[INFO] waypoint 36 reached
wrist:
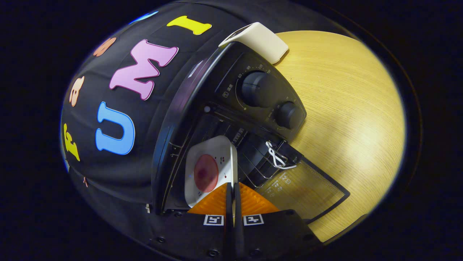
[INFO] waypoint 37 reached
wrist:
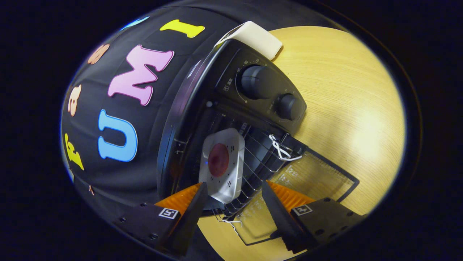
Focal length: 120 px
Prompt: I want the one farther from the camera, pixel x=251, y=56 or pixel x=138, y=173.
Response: Pixel x=138, y=173.

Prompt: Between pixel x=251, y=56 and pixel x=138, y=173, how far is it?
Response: Approximately 93.2 cm.

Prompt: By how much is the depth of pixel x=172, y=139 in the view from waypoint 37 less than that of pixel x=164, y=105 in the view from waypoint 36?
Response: 45.0 cm.

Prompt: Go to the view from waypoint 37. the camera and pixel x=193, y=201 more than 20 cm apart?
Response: No.

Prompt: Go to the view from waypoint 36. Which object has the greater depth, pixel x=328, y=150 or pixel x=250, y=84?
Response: Pixel x=328, y=150.

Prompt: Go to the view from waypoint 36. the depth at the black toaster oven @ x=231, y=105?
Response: Approximately 10.1 cm.

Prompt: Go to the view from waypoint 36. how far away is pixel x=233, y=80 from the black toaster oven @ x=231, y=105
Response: Approximately 2.5 cm.

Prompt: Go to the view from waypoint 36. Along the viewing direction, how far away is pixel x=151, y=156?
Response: Approximately 62.1 cm.

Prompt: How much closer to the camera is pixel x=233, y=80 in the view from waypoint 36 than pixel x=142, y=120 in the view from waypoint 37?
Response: 42.1 cm.

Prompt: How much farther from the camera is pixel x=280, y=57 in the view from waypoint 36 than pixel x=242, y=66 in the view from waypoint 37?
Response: 17.9 cm.

